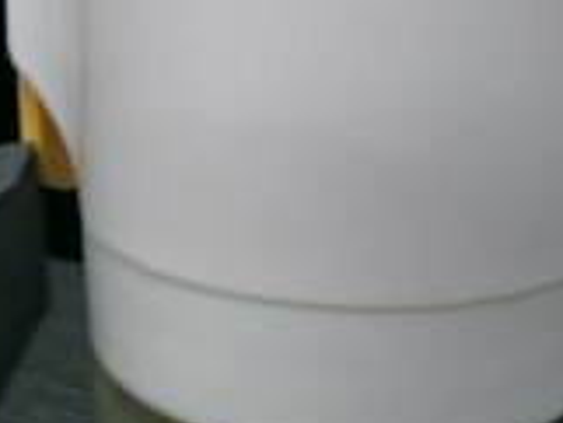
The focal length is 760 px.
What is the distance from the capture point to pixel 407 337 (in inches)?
2.75

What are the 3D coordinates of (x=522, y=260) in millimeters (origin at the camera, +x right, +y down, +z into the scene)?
(22, 4, 71)

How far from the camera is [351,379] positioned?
71 millimetres

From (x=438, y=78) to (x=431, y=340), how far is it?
0.024m

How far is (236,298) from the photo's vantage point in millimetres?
71

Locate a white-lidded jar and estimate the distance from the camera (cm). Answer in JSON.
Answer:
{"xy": [354, 190], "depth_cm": 6.5}

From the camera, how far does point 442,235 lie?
6.7 centimetres

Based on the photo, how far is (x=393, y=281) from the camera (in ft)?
0.224

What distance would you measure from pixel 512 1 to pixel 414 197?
18 mm

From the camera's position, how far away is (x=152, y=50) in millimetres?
67

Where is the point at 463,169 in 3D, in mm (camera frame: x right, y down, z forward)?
(15, -4, 66)

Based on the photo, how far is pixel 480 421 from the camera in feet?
0.243

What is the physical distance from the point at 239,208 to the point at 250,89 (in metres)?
0.011

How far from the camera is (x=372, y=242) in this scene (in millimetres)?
67
